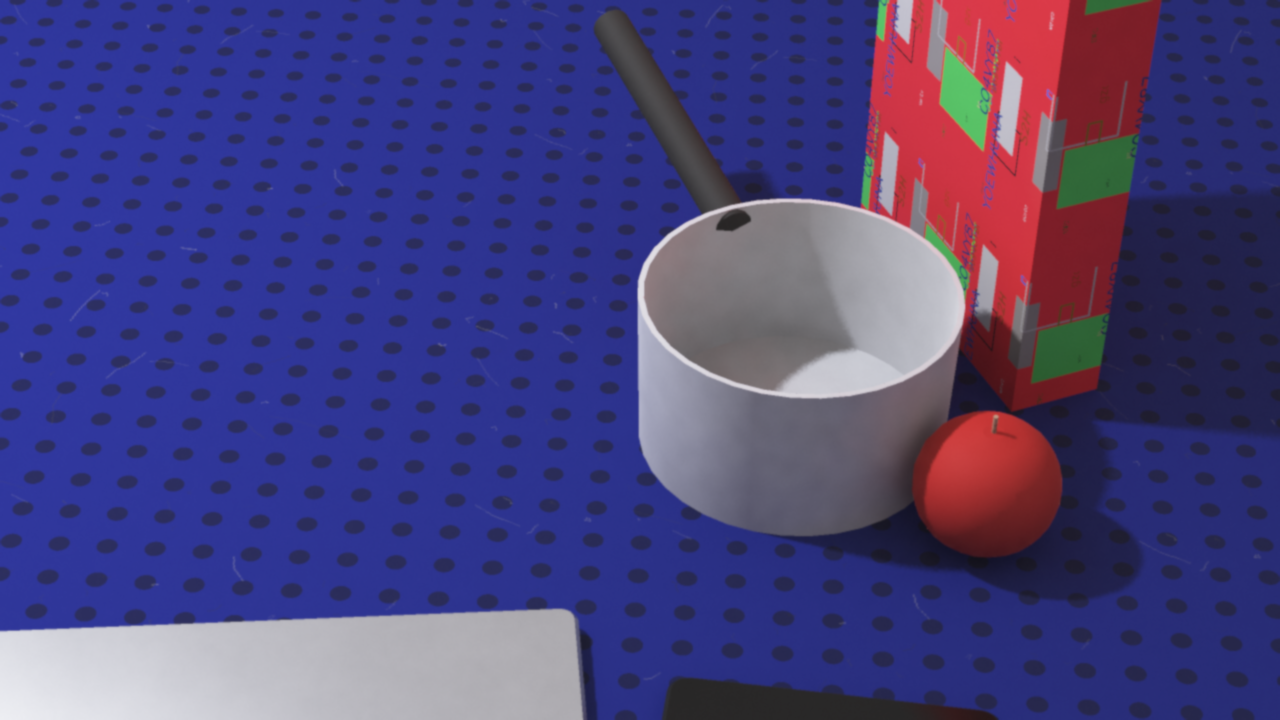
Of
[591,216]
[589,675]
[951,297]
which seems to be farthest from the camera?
[591,216]

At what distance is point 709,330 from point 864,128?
0.25m

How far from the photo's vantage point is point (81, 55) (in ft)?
5.62

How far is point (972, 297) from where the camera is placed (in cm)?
146.4

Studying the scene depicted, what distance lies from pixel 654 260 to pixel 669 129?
107 mm

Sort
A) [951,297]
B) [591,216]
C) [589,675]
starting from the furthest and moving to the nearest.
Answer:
1. [591,216]
2. [951,297]
3. [589,675]

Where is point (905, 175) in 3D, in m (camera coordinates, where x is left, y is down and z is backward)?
(-0.151, -0.105, -1.508)

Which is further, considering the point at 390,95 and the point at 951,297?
the point at 390,95

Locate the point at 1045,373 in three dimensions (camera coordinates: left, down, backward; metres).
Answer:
(-0.221, 0.007, -1.445)

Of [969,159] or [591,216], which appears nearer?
[969,159]

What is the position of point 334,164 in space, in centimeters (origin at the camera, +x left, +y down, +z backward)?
(18.7, -12.0, -162.5)

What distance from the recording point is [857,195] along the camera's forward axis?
1.61 metres

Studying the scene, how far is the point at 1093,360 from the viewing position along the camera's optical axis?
1.45 metres

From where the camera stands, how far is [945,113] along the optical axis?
144.2 centimetres

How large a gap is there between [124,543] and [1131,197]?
649 mm

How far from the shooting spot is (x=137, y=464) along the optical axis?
1.41m

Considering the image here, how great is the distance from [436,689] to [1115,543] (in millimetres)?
365

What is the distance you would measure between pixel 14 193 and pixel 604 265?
36.1 cm

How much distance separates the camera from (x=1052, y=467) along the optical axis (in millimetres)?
1333

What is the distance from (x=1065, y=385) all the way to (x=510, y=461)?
0.31 meters

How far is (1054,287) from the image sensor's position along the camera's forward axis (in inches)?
55.36

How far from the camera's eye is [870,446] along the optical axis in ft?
4.40

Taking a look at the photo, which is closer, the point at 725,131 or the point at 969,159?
the point at 969,159
